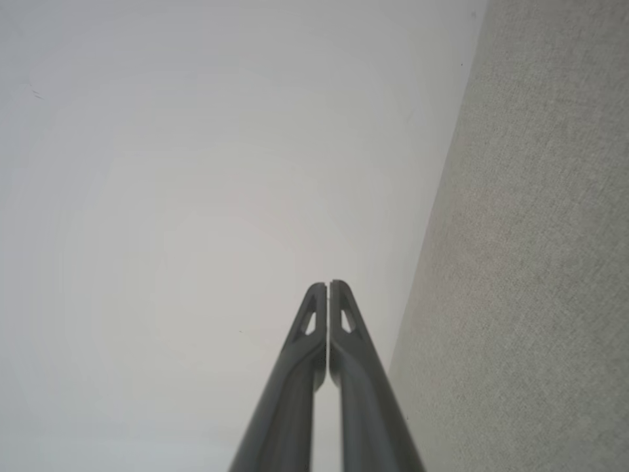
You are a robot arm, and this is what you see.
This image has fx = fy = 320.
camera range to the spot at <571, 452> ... 15.3 centimeters
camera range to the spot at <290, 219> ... 53.0 centimeters
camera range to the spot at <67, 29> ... 43.0 centimeters
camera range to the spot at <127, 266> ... 54.8 centimeters
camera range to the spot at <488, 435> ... 22.0 centimeters
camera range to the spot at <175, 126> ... 47.8 centimeters
